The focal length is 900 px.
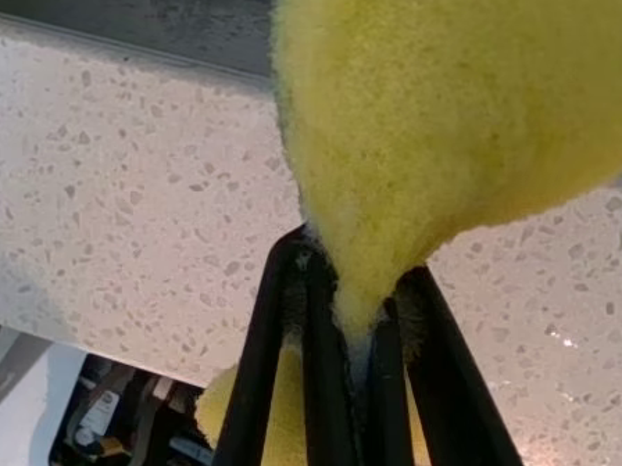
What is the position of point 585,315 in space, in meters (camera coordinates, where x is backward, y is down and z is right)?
(-0.272, 0.025, 0.081)

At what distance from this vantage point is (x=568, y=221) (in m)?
0.267

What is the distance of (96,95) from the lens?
28.4cm

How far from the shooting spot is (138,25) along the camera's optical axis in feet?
1.067

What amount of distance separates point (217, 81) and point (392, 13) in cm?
17.5

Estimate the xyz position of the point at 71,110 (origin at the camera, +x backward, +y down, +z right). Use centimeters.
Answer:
(-28.6, -3.9, -7.8)

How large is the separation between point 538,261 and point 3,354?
95.8 centimetres

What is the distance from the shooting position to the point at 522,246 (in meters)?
0.271

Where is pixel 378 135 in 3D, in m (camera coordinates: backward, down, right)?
(-0.110, -0.012, 0.008)

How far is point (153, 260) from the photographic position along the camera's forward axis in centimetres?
29.4

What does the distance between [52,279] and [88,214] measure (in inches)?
1.12

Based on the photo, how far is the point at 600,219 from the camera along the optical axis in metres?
0.265

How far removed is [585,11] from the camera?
10.8 cm

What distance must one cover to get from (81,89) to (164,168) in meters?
0.036

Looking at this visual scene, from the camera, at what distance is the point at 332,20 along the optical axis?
0.109m

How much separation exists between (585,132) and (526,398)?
185 millimetres

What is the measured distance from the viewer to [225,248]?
0.288 metres
